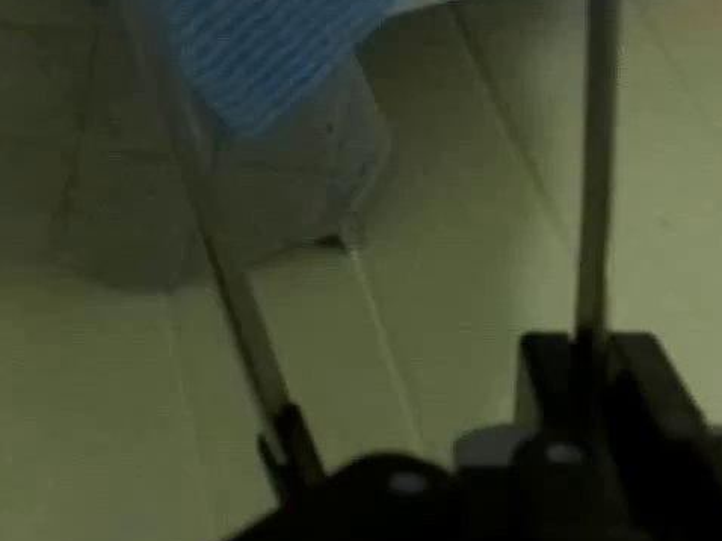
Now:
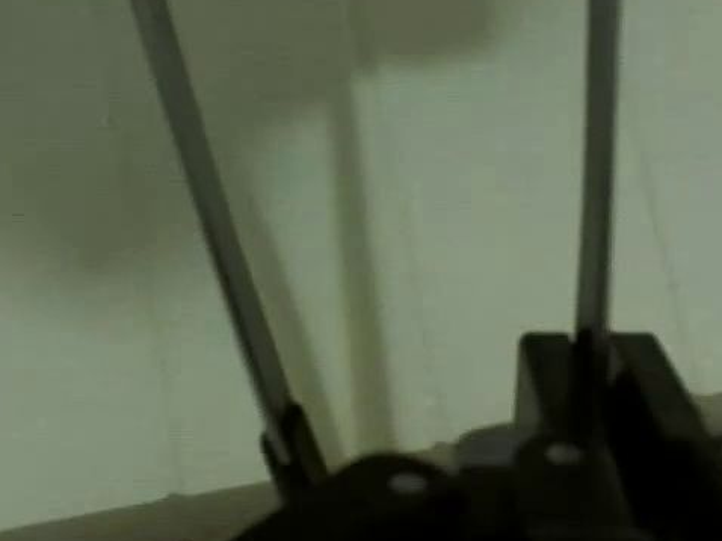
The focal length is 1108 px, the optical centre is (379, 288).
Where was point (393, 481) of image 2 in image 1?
on the gripper
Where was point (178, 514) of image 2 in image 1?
out of view
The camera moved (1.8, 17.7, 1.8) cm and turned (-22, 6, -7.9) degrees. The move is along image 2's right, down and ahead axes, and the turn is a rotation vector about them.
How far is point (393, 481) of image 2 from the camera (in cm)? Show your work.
In image 1: it moves with the camera, so can't triangulate
Depth ≈ 11.9 cm
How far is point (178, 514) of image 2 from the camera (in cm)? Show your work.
In image 1: out of view, so can't triangulate
Depth ≈ 33.3 cm
